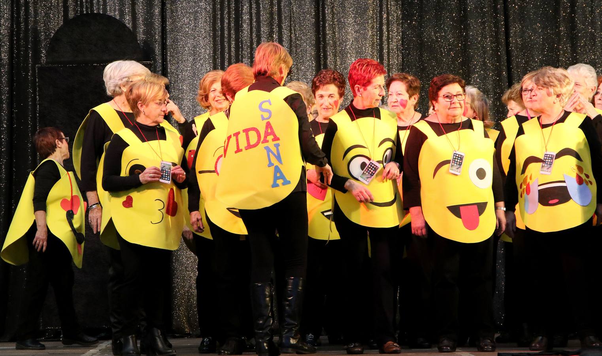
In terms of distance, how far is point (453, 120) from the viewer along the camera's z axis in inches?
307

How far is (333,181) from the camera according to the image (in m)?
7.55

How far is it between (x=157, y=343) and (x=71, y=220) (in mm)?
2430

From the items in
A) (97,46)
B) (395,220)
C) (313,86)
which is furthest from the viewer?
(97,46)

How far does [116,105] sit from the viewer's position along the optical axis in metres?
8.29

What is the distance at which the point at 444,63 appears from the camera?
447 inches

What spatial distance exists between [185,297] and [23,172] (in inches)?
64.8

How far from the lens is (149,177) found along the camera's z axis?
724 centimetres

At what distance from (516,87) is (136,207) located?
3.16 metres

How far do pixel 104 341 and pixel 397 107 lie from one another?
289 cm

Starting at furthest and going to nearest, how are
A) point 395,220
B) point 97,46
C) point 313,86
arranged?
1. point 97,46
2. point 313,86
3. point 395,220

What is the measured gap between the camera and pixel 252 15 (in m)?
11.3

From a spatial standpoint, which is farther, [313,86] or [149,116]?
[313,86]

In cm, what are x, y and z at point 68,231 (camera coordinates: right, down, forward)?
(-157, 36, 947)

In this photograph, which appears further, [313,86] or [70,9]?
[70,9]

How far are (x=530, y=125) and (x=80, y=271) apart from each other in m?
4.31

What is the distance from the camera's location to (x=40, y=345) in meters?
9.35

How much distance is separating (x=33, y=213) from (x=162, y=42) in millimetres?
2195

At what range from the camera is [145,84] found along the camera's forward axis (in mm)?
7477

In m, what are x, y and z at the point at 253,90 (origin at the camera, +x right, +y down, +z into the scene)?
(-0.23, -0.42, 6.72)

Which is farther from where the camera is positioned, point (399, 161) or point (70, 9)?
point (70, 9)

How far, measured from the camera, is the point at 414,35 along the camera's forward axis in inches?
447

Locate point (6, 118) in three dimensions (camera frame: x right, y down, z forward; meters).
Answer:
(-2.35, -0.48, 11.20)
